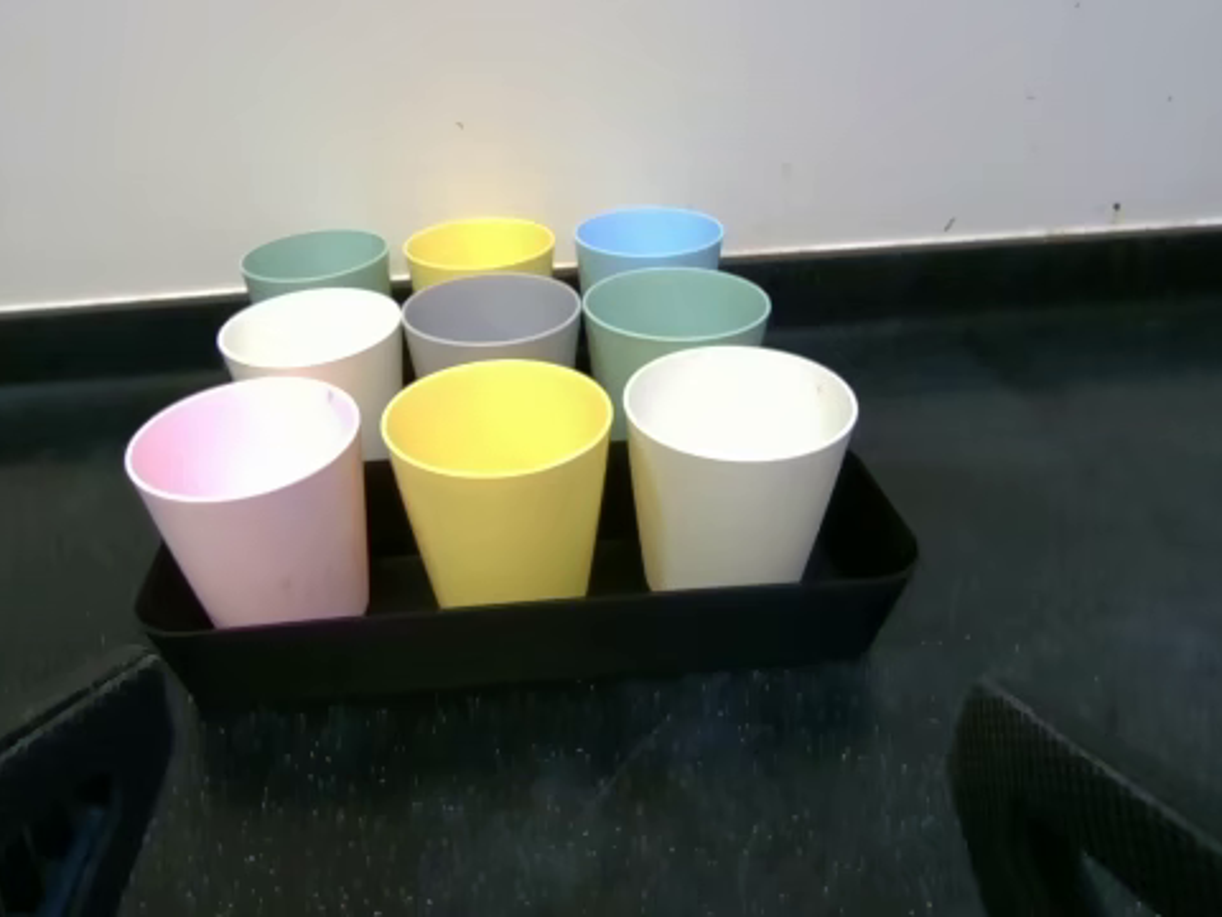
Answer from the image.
**Question:** Suppose someone exchanges the positions of the yellow cup located at column 495, row 477 and the pink cup located at column 250, row 497; where would the pink cup located at column 250, row 497 sit relative to the yellow cup located at column 495, row 477 in the photo, left or right?
**Answer:** right

**Question:** Reading the image from left to right, which do you come to first, the yellow cup located at column 495, row 477 or the pink cup located at column 250, row 497?
**Answer:** the pink cup

